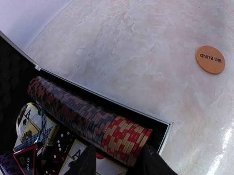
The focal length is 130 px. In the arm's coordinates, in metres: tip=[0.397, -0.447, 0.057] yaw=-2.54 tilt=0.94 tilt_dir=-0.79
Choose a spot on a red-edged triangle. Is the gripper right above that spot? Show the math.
Red-edged triangle: pixel (25, 160)
Going straight down, the gripper lands at: (119, 151)
Error right in the image ≈ -0.129 m
Error up in the image ≈ -0.028 m
Image right, in the arm's axes = (cos(yaw), sin(yaw)) = (cos(-2.54), sin(-2.54)) = (-0.824, -0.566)
Image up, in the arm's axes = (-sin(yaw), cos(yaw)) = (0.566, -0.824)
Move = error right * image right + error up * image up = -0.129 * (-0.824, -0.566) + (-0.028) * (0.566, -0.824) = (0.090, 0.096) m
Target = tip + move = (0.397, -0.447) + (0.090, 0.096) = (0.487, -0.351) m
Distance to move = sqrt(0.090^2 + 0.096^2) = 0.132 m
Lined up (within 0.02 m)? 0.132 >= 0.02, so no
